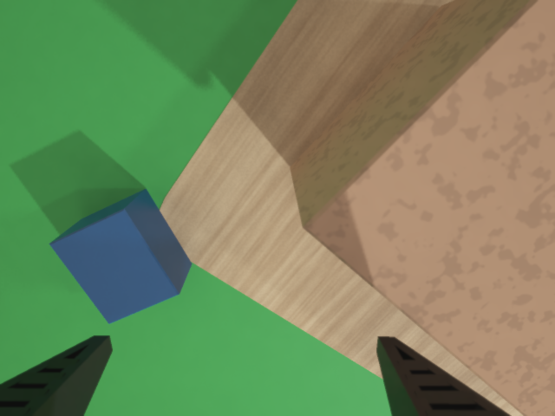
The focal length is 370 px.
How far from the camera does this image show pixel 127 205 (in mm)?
120

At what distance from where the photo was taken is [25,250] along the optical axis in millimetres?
147

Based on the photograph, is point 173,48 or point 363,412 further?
point 363,412

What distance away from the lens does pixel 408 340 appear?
16.5 cm

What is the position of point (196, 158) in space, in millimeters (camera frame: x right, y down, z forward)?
(-30, -18, 135)

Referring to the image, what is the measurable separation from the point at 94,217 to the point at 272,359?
97mm

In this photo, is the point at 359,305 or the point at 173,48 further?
the point at 359,305

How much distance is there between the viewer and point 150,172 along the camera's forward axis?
13.7 cm

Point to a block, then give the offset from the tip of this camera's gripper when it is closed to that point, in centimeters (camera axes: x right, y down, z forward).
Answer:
(124,256), offset (-4.2, -1.7, 3.2)

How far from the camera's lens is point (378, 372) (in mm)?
170

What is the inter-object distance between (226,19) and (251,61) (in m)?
0.015

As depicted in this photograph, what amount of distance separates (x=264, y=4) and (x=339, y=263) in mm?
98

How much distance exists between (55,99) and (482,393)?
8.65 inches

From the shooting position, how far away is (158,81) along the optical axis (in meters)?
0.126

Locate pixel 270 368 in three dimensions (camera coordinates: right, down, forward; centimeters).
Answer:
(-0.3, 7.3, 16.9)

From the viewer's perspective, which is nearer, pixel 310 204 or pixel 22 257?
pixel 310 204

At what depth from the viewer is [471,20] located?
8.7 cm

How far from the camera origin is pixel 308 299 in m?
0.156
